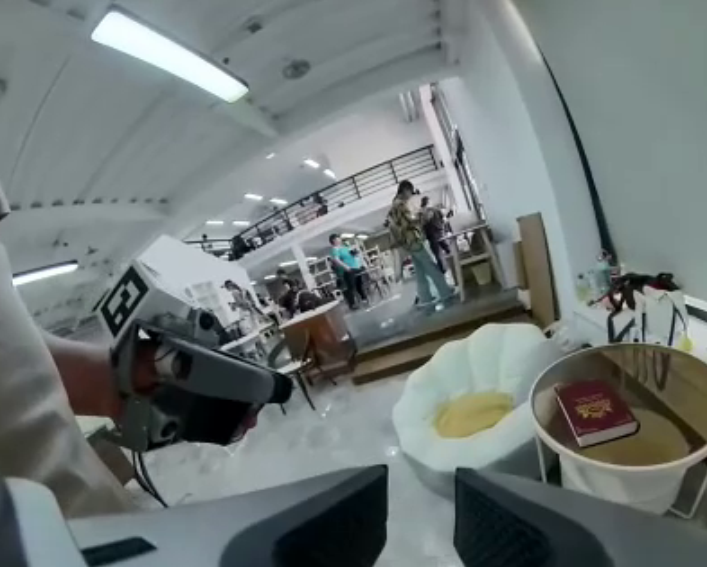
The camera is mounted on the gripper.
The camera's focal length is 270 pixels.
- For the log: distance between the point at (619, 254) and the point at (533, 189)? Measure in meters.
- about 0.79 meters
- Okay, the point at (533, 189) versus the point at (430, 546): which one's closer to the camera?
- the point at (430, 546)
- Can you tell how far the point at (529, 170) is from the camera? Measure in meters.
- about 1.65 meters
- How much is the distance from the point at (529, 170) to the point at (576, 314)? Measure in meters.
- about 1.08 meters
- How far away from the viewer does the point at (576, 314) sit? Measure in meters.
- about 1.42 meters
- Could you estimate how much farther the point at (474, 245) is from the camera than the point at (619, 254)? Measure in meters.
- about 2.12 meters
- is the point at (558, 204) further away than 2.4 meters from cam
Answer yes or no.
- no
